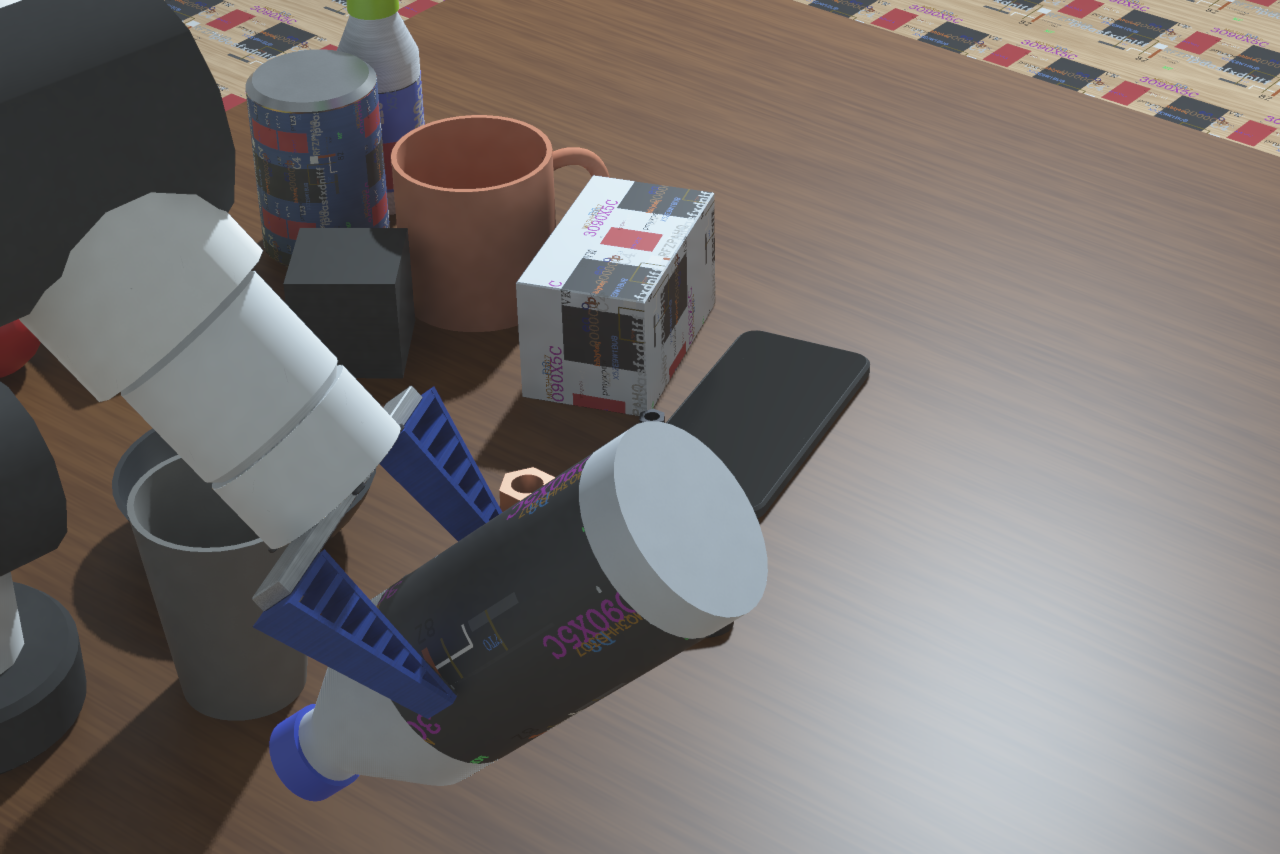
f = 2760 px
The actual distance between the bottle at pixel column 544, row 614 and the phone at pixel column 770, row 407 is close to 2.1 ft.
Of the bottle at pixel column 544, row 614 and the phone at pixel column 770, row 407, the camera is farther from the phone.
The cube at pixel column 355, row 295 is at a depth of 4.8 ft.
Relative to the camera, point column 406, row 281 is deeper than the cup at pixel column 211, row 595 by 1.0 ft.
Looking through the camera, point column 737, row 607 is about 2.7 ft away.
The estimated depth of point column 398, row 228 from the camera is 5.0 ft.
